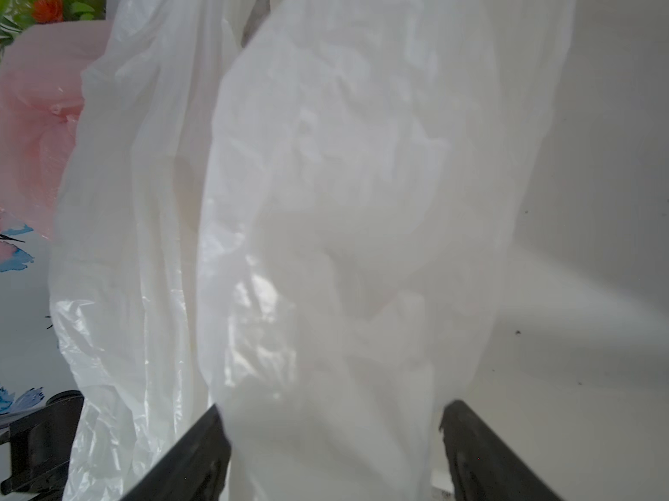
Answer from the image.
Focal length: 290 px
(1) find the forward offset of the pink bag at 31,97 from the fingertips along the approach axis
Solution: Looks like 185 millimeters.
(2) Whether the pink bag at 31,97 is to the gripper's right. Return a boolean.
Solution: false
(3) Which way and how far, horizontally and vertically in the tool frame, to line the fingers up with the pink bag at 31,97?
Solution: Shift 233 millimeters left and 91 millimeters up.
